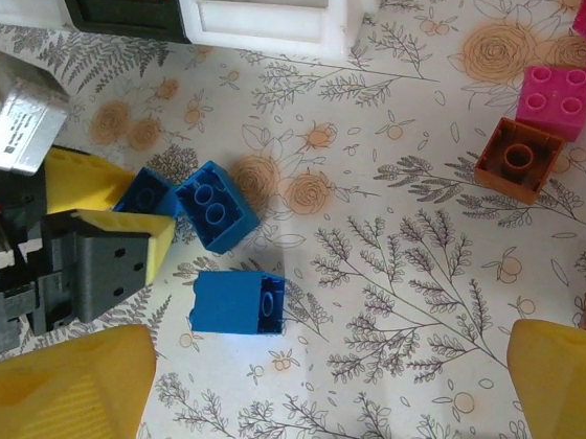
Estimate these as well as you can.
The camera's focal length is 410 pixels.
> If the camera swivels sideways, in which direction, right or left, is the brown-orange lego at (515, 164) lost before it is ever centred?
Left
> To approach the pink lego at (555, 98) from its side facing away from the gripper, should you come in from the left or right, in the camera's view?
Right
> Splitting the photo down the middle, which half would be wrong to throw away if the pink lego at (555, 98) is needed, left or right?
Right
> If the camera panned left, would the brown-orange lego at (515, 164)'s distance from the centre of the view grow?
Yes
